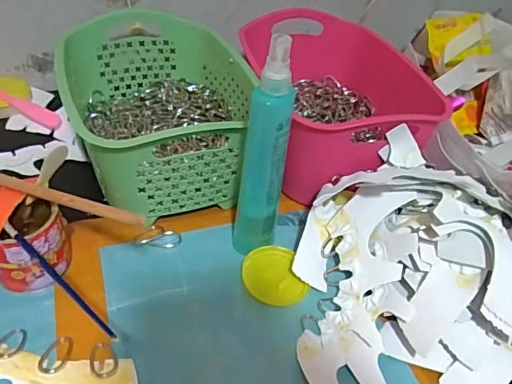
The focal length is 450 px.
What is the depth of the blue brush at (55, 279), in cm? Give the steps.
Opposite edges: (5, 224), (116, 338)
Actual size across the view ≈ 11.6 cm
Apparent size = √((116 − 5)² + (338 − 224)²) = 159 px
Distance = focal length × actual size ÷ apparent size = 450 × 11.6 ÷ 159 = 32.8 cm
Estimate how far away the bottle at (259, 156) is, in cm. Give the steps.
Opposite edges: (281, 32), (251, 250)
Actual size across the view ≈ 19.1 cm
Apparent size = √((281 − 251)² + (250 − 32)²) = 220 px
Distance = focal length × actual size ÷ apparent size = 450 × 19.1 ÷ 220 = 39.1 cm
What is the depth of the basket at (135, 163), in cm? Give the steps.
Opposite edges: (152, 10), (152, 222)
Actual size across the view ≈ 24.5 cm
Apparent size = 222 − 10 = 212 px
Distance = focal length × actual size ÷ apparent size = 450 × 24.5 ÷ 212 = 52.0 cm
